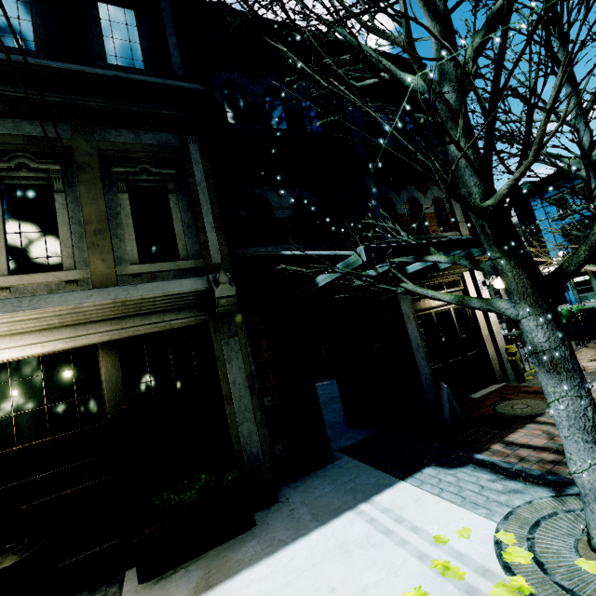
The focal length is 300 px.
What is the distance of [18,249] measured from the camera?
13.8 ft

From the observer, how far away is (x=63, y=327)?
4.02 metres

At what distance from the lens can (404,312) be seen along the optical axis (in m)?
6.98

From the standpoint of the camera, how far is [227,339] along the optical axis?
196 inches

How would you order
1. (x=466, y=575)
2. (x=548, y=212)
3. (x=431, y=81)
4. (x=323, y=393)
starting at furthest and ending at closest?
(x=548, y=212) > (x=323, y=393) > (x=466, y=575) > (x=431, y=81)

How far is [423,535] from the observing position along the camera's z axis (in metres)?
3.27

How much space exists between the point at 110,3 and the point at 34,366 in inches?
262

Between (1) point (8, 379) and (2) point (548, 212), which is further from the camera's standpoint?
(2) point (548, 212)

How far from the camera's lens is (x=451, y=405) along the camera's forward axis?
732 centimetres

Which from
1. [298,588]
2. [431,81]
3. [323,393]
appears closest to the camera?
[431,81]

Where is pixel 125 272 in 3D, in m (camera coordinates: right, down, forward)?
(-2.68, -0.40, 4.62)

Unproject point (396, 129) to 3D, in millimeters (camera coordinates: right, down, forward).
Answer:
(2874, -4918, 8719)

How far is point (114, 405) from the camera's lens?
4188mm

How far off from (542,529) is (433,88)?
443cm

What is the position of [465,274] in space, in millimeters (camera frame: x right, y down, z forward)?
(4724, -671, 8422)

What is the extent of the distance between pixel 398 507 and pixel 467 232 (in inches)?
298

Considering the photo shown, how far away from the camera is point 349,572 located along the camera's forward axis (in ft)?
9.87

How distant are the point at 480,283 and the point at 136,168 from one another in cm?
869

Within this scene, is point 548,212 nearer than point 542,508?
No

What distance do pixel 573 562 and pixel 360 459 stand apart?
326 centimetres

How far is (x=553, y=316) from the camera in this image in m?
2.59

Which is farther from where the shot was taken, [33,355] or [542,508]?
[33,355]

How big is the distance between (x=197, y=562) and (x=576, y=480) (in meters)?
4.17
